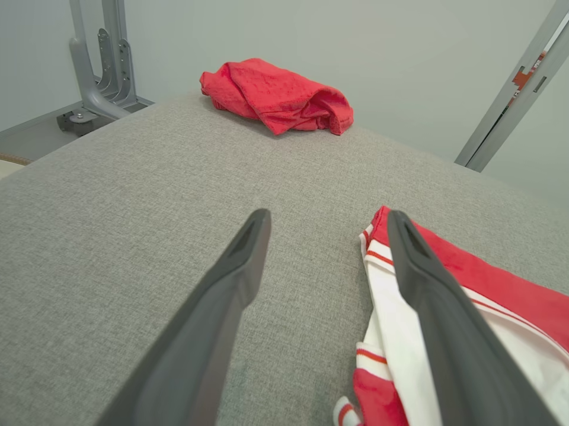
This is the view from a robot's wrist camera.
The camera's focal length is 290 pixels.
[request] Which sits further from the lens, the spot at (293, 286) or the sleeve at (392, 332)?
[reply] The spot at (293, 286), I'd say.
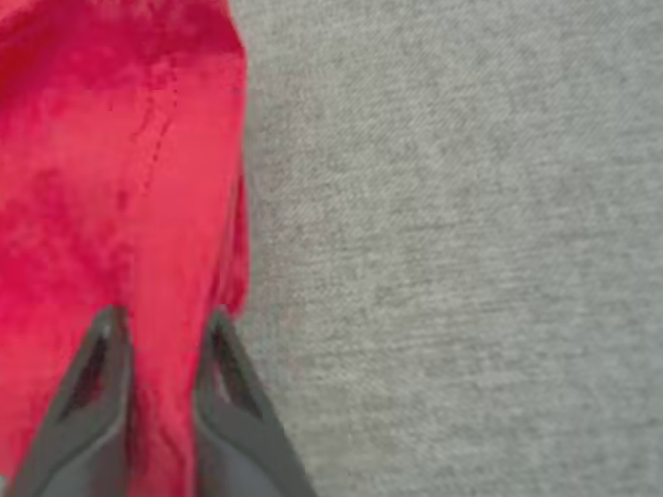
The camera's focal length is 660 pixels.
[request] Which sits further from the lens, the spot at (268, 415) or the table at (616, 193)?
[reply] The table at (616, 193), I'd say.
